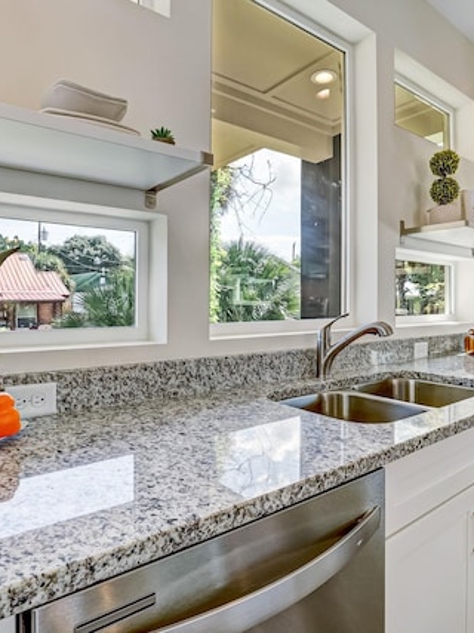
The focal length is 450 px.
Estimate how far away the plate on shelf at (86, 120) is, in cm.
92.8
